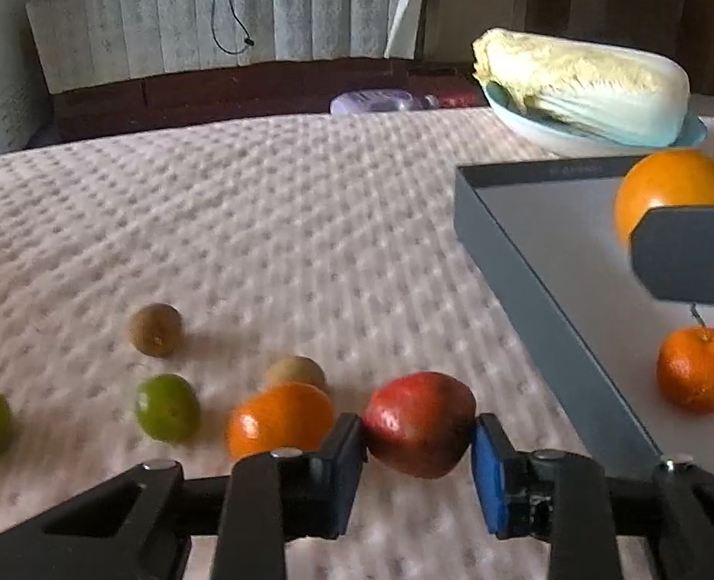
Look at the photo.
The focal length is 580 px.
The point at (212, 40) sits 1551 millimeters from the camera.
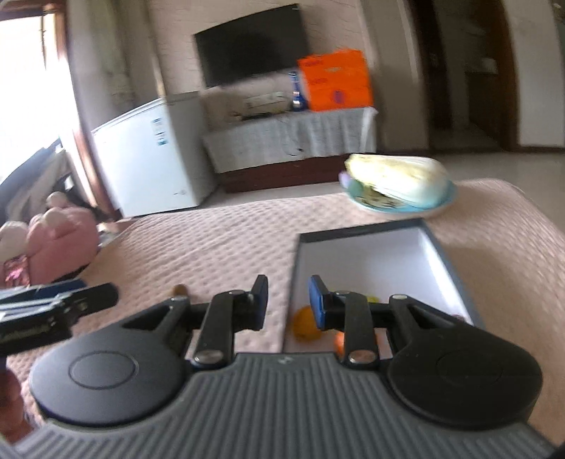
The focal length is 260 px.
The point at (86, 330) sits 288 millimeters from the camera.
